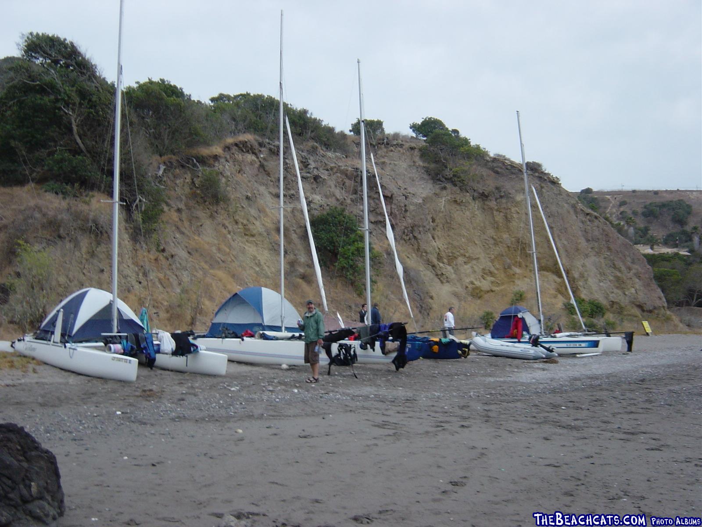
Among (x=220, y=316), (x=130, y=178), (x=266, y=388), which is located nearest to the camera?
(x=266, y=388)

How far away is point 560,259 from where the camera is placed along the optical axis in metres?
35.1

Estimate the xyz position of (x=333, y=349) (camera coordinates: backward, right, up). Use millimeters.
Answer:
(-14656, -401, -1996)

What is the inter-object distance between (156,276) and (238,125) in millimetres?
11316

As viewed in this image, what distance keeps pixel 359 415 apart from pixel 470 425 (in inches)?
58.6

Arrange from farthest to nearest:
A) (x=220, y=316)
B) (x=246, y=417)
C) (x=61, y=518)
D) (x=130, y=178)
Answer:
(x=130, y=178) → (x=220, y=316) → (x=246, y=417) → (x=61, y=518)

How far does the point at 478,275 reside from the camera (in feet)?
110

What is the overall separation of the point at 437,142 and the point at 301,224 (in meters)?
13.4

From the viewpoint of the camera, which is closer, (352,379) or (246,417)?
(246,417)

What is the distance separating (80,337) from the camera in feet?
41.7

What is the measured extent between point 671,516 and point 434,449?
7.74ft

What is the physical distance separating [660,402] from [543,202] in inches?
1122

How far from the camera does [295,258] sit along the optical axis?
27.0 m

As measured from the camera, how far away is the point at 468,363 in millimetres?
16859

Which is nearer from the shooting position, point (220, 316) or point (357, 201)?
point (220, 316)

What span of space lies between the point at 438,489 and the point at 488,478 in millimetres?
654

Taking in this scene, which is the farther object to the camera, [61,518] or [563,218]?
[563,218]

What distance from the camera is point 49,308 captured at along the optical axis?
16047 millimetres

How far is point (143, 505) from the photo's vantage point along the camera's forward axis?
15.4 feet

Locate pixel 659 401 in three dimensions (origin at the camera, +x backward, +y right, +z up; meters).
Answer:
(-10.95, 5.33, -2.39)

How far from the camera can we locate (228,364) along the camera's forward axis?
14.0m

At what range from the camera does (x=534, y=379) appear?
45.9 feet

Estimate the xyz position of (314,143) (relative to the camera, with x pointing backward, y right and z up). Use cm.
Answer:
(-3272, -187, 620)
